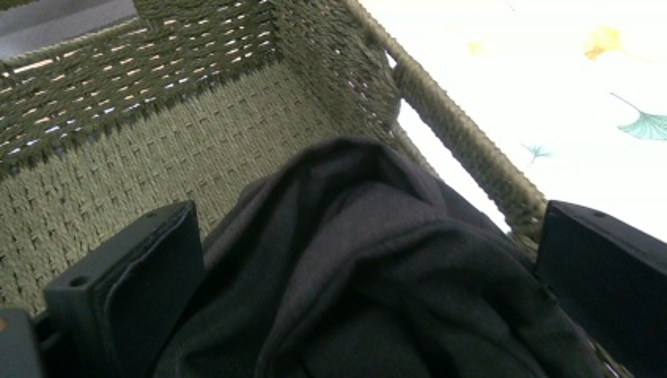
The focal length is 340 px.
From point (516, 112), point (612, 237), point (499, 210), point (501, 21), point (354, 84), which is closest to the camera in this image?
point (612, 237)

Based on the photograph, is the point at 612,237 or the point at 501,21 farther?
the point at 501,21

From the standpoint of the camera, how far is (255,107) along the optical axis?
10.76 inches

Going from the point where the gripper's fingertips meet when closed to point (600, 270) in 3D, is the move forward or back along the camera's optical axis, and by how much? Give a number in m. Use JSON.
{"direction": "back", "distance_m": 0.042}

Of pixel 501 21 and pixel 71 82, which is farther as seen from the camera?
pixel 501 21

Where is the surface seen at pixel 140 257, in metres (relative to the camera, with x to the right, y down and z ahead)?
(-0.037, 0.013, 0.066)

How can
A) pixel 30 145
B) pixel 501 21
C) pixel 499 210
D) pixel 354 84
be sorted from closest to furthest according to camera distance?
1. pixel 499 210
2. pixel 354 84
3. pixel 30 145
4. pixel 501 21

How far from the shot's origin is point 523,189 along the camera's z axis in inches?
4.82

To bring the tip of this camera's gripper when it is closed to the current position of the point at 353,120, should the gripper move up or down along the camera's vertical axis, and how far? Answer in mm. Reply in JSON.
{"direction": "up", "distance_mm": 49}

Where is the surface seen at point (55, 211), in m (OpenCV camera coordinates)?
(-0.187, 0.015, 0.227)

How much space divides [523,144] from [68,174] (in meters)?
0.342

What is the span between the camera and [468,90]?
0.962 feet

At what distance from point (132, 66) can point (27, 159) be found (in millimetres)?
100

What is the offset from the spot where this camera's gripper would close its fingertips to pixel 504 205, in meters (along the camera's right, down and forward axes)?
(0.058, 0.004, 0.023)

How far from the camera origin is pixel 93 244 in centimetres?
21.9

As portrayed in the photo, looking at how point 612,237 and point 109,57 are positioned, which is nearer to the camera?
point 612,237

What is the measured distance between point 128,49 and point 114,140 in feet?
0.222

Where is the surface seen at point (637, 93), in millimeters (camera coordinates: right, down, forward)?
(272, -85, 303)

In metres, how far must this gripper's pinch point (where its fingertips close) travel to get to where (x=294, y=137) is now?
0.165

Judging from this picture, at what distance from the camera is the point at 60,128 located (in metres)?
0.239

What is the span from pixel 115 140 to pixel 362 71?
0.630 ft

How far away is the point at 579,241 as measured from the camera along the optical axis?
0.074 metres

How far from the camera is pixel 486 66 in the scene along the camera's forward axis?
0.306 m

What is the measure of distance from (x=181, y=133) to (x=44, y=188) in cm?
9.7

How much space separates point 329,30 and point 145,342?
0.180 m

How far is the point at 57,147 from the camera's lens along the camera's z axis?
244 millimetres

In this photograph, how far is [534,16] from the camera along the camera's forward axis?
13.32 inches
